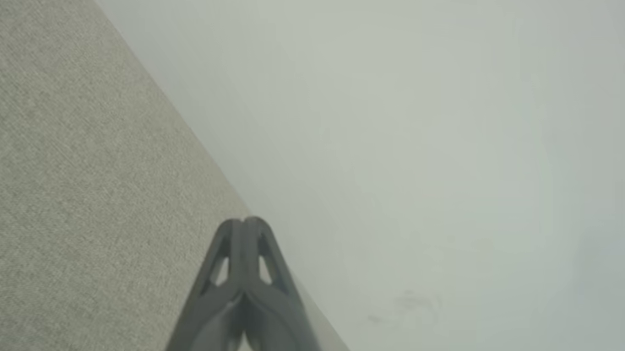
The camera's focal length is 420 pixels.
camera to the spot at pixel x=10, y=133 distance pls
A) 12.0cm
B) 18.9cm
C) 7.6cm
B) 18.9cm
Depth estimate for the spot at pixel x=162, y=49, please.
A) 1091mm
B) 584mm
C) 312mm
B) 584mm
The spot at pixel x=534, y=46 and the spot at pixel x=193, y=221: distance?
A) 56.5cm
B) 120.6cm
A) 56.5cm
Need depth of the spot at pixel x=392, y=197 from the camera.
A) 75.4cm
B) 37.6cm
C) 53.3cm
A) 75.4cm
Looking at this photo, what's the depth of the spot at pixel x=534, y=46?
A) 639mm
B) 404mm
A) 639mm
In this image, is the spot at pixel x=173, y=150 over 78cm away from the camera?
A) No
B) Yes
A) No
